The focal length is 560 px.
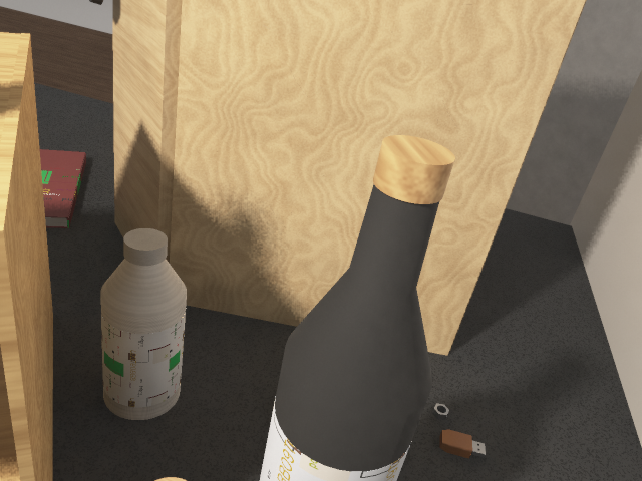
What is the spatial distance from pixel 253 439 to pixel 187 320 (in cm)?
15.9

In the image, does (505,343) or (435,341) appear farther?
(505,343)

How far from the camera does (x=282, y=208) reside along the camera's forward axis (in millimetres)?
522

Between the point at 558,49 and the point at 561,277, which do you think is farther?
the point at 561,277

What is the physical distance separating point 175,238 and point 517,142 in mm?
327

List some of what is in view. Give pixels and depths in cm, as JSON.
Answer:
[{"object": "bottle", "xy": [142, 329], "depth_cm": 40.6}, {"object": "plug", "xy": [460, 444], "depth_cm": 47.8}]

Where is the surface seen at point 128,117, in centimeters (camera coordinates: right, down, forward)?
(-19.7, -12.6, 57.5)

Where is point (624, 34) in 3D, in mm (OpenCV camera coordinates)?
(1250, -849, 2312)

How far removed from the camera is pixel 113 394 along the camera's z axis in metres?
0.444

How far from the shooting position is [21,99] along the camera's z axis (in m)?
0.300

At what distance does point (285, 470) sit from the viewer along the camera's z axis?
0.287 m

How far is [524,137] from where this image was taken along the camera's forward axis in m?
0.470

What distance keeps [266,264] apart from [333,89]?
7.28 inches

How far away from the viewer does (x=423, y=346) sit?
0.265 m

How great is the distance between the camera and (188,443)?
443 millimetres

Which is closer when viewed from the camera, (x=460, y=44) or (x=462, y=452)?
(x=460, y=44)

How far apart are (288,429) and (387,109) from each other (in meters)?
0.288

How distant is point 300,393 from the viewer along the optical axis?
10.28 inches
